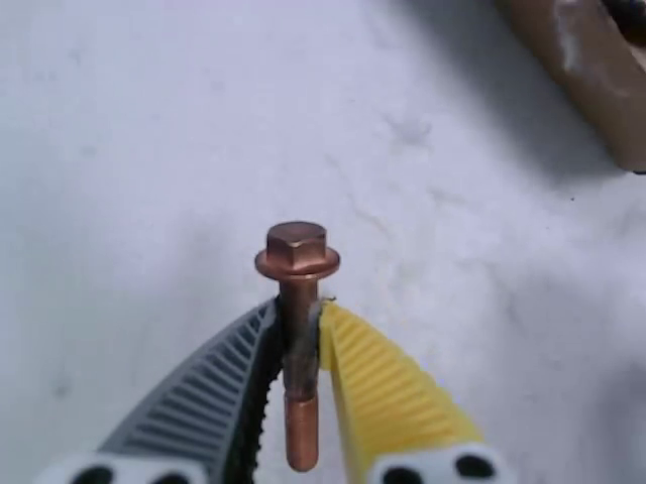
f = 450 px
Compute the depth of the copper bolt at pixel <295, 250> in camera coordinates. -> about 113mm
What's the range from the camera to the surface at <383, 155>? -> about 183mm
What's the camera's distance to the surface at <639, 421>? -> about 190mm
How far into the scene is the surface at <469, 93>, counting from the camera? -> about 176mm
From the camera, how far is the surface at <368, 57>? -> about 178mm
